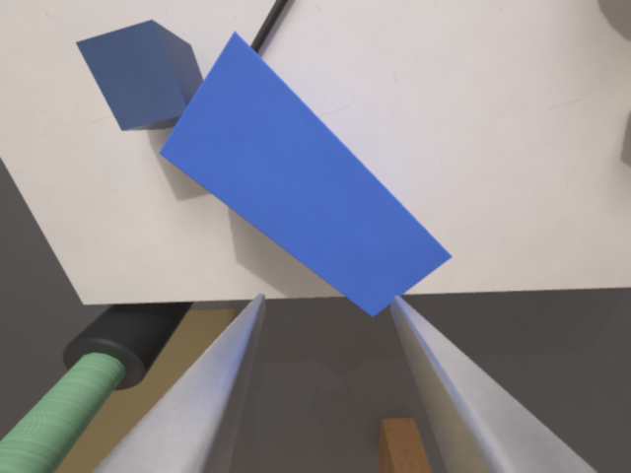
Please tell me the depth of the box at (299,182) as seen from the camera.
approximately 0.127 meters
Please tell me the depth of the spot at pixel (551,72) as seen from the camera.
approximately 0.178 meters
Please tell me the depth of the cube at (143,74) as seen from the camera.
approximately 0.137 meters
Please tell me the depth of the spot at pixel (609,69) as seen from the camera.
approximately 0.178 meters
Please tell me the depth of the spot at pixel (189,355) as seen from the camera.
approximately 1.004 meters
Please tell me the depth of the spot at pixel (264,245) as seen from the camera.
approximately 0.236 meters
